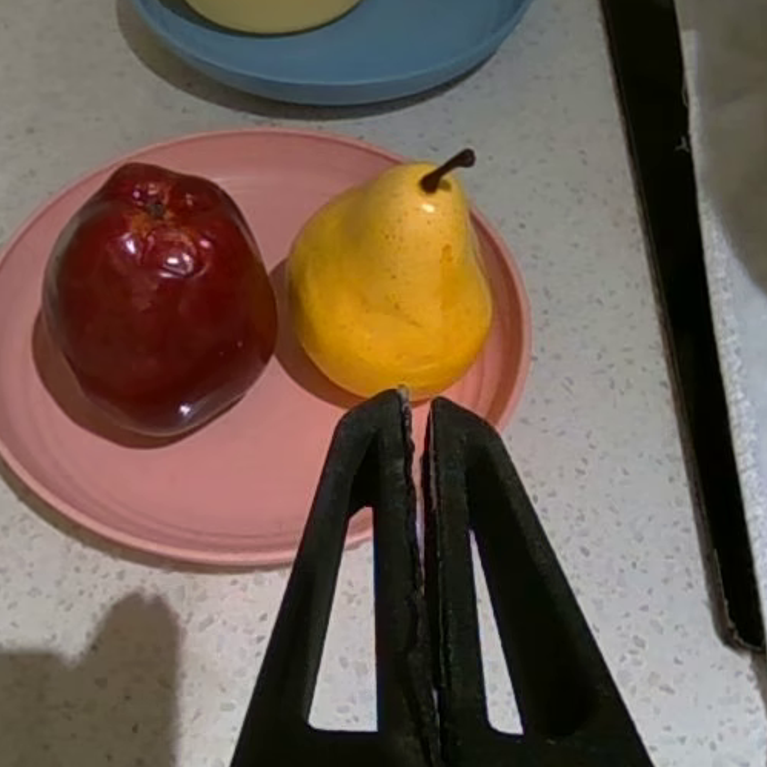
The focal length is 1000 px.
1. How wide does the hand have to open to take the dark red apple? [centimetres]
6.6 centimeters
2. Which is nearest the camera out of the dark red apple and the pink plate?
the dark red apple
